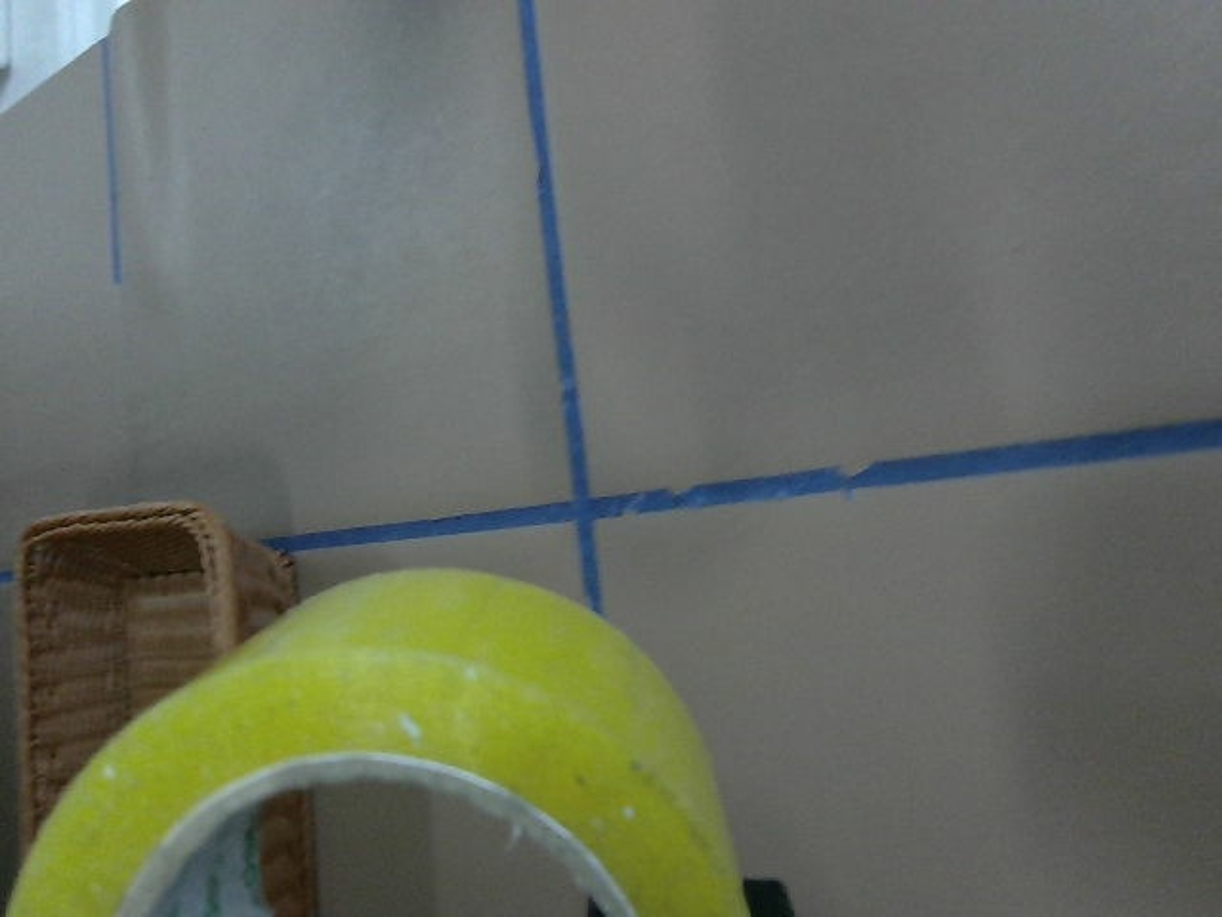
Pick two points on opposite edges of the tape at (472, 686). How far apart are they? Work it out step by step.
Actual size ≈ 8.0 cm
Edges: (107, 744), (701, 744)
Size in the image = 701 − 107 = 594 px
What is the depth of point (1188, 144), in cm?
28.9
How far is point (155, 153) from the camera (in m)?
0.633
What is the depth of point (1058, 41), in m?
0.311
